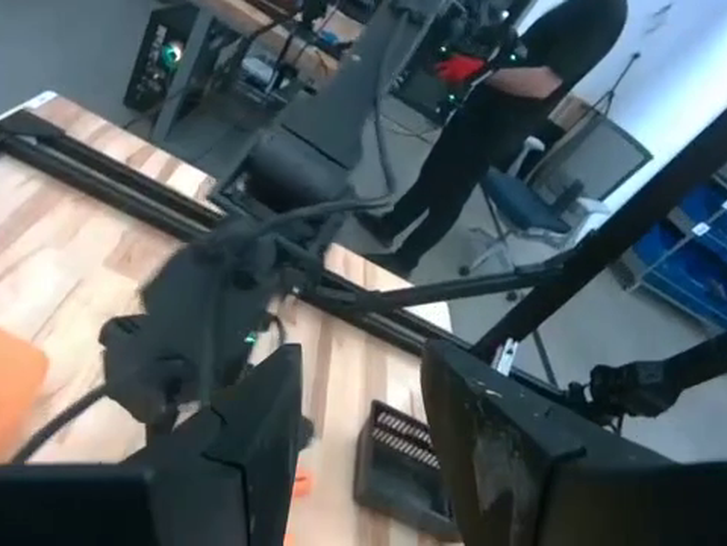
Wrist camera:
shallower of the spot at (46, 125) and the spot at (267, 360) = spot at (267, 360)
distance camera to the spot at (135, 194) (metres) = 0.64
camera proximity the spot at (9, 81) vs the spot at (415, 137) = spot at (9, 81)
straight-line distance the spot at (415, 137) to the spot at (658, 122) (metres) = 1.92
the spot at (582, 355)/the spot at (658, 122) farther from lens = spot at (658, 122)
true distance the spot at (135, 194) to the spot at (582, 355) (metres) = 2.96
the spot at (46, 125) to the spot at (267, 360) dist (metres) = 0.70
